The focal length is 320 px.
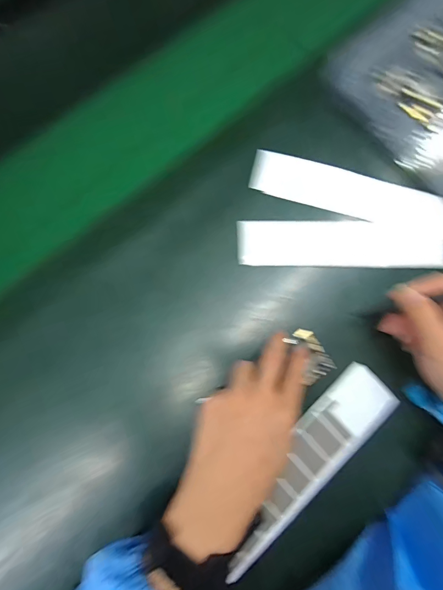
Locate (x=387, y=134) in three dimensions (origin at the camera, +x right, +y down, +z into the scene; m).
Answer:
(0.188, -0.182, 0.353)

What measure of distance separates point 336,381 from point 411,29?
1.355 ft

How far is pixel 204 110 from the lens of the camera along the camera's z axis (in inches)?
16.38

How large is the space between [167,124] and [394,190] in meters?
0.29

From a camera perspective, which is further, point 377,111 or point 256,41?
point 256,41

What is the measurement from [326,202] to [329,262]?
0.225 ft

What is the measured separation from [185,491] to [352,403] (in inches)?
6.85

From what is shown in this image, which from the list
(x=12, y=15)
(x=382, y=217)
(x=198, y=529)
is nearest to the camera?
(x=198, y=529)

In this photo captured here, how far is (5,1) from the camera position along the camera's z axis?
1.877 feet

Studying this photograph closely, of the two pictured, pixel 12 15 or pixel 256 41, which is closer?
pixel 256 41

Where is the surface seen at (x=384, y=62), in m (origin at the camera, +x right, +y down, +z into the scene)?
(0.187, -0.266, 0.356)

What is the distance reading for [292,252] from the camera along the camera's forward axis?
342 millimetres

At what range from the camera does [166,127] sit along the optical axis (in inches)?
16.63

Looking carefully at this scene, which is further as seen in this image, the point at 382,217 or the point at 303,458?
the point at 382,217

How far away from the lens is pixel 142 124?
42.0 cm

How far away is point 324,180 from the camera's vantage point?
1.150 ft

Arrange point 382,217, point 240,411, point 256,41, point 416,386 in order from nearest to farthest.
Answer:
point 240,411
point 416,386
point 382,217
point 256,41

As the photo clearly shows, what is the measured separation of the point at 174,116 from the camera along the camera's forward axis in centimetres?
42.1

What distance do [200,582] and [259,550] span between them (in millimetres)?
56

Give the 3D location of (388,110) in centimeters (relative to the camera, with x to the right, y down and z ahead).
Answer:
(18.6, -20.5, 34.6)

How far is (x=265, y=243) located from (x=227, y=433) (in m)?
0.19

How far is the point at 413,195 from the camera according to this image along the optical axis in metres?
0.35

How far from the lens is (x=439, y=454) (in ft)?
0.93
